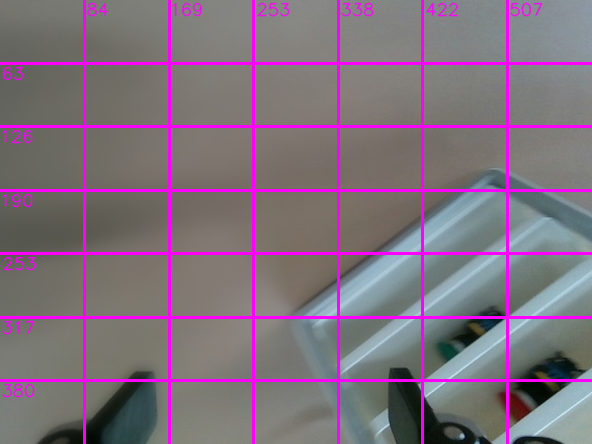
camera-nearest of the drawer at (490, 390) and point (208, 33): point (208, 33)
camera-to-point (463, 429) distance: 10.2 centimetres
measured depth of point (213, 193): 34.5 centimetres
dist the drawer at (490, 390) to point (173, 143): 36.4 centimetres
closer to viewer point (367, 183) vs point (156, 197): point (156, 197)
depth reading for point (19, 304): 33.7 centimetres
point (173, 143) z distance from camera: 31.2 centimetres
